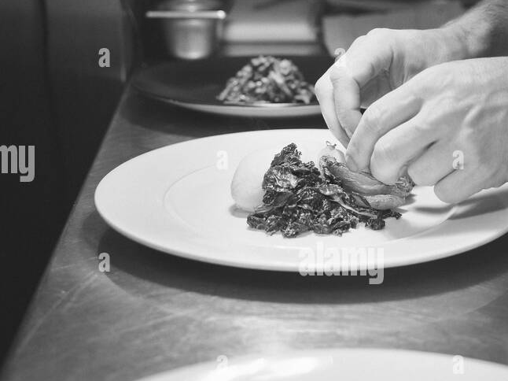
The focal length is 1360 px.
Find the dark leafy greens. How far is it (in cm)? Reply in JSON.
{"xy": [319, 198], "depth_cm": 95.0}
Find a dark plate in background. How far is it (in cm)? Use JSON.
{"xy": [215, 79], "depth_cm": 133.5}
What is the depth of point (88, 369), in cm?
77.3
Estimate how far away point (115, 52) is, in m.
1.647
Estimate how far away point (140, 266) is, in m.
0.895
